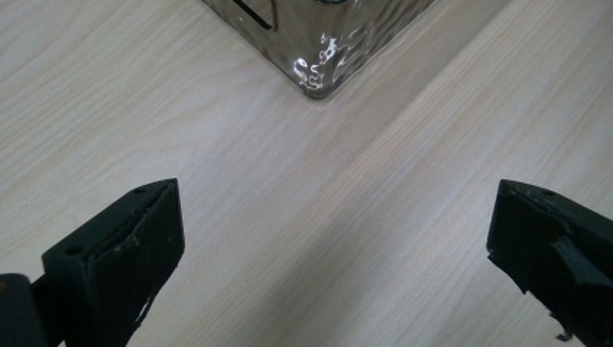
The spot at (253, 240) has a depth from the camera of 17 centimeters.
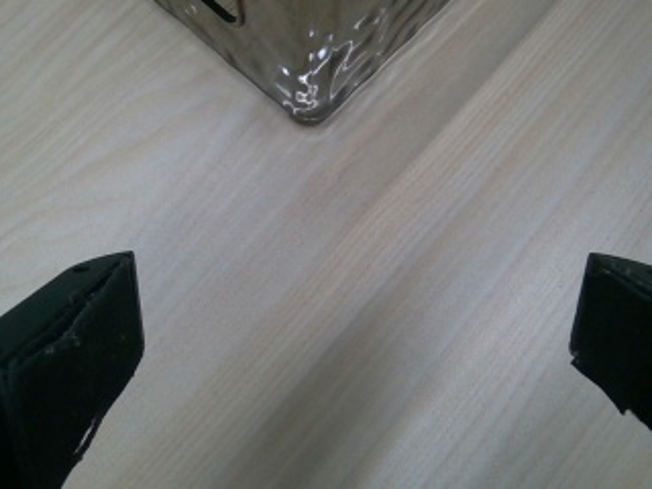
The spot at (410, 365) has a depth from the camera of 16 centimeters.
